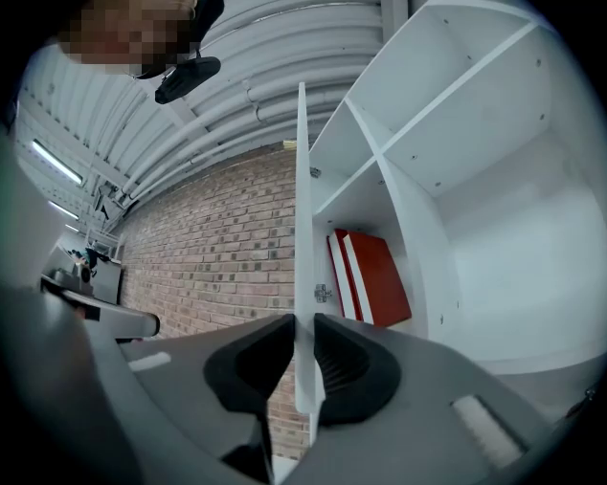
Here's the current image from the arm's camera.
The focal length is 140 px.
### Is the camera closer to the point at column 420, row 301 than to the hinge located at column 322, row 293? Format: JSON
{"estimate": true}

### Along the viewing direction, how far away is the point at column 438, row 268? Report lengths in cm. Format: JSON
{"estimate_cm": 17.4}

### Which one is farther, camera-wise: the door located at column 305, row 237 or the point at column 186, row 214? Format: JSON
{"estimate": "point at column 186, row 214"}

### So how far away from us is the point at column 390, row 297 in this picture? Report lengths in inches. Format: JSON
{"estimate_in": 12.5}

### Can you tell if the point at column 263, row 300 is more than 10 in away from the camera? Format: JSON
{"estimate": true}

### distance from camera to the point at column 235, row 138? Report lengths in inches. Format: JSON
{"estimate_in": 40.4}

